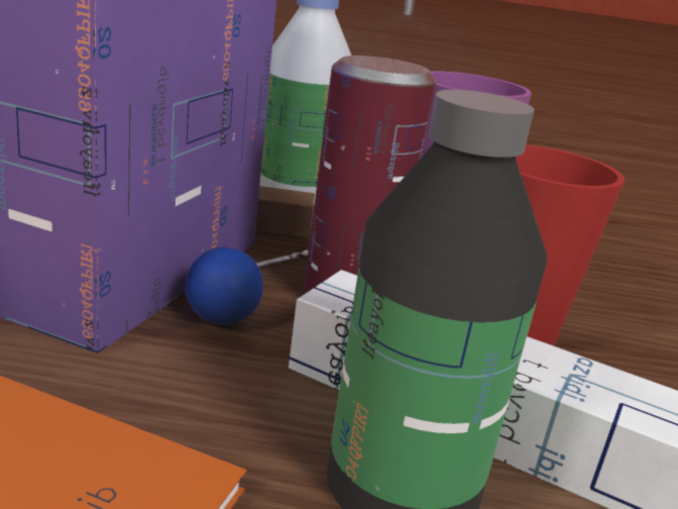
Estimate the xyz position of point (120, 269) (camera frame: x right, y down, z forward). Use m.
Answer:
(-0.101, 0.007, 0.331)

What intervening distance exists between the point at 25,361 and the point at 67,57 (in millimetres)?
136

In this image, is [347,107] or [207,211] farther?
[207,211]

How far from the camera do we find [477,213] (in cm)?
21.4

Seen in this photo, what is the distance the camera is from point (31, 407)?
277mm

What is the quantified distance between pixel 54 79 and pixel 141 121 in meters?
0.04

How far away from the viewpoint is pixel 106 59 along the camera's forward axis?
0.28 meters

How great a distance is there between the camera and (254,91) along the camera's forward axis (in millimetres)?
411

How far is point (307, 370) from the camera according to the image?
337 millimetres

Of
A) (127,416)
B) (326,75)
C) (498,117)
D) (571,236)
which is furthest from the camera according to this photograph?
(326,75)

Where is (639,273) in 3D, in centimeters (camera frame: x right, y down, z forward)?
(21.2, 1.3, 51.1)

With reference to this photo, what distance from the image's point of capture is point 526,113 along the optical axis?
21.2cm

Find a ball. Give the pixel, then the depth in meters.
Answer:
[224, 286], 0.348 meters

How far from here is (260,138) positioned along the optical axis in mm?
435

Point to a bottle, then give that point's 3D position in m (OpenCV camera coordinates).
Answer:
(300, 96), at (-0.028, -0.113, 0.512)

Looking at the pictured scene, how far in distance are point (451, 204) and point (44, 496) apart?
164 mm

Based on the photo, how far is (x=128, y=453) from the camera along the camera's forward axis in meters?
0.26

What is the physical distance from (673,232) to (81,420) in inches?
19.91

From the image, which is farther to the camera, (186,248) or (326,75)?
(326,75)
